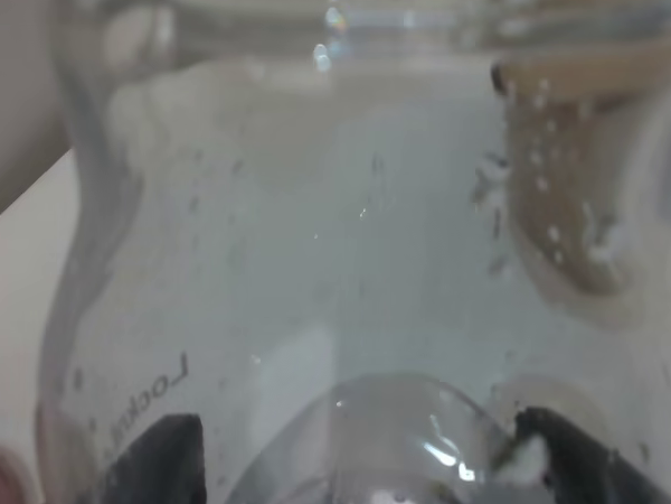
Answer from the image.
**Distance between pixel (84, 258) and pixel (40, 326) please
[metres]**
0.033m.

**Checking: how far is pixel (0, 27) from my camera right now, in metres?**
0.279m.

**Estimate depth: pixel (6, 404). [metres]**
0.273m.

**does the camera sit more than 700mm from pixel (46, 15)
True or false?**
False.

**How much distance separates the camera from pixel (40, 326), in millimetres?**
282mm.

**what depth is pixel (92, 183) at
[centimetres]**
30.1cm.

